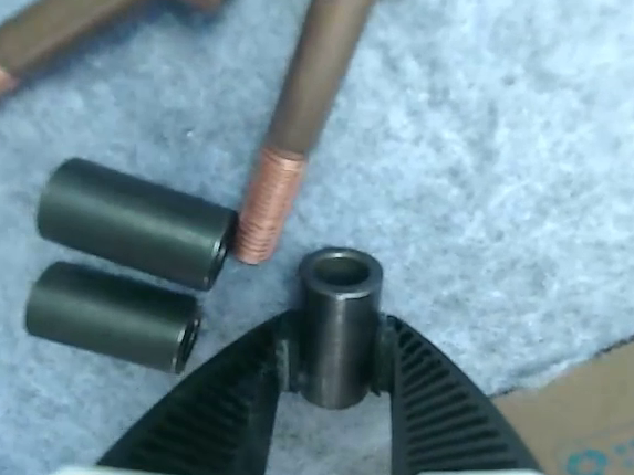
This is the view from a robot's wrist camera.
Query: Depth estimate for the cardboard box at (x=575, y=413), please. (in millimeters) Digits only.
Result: 106
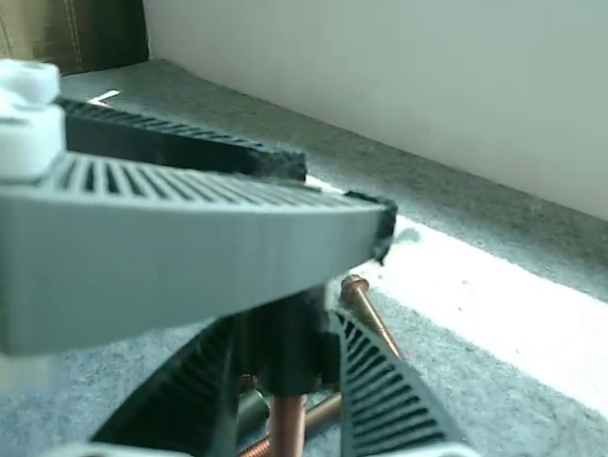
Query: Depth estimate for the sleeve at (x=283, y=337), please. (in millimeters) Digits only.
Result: 110
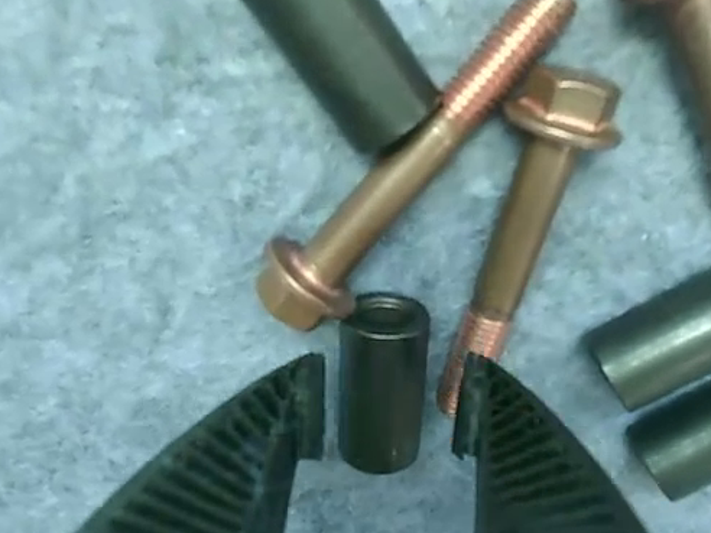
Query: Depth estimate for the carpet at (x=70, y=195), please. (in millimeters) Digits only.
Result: 126
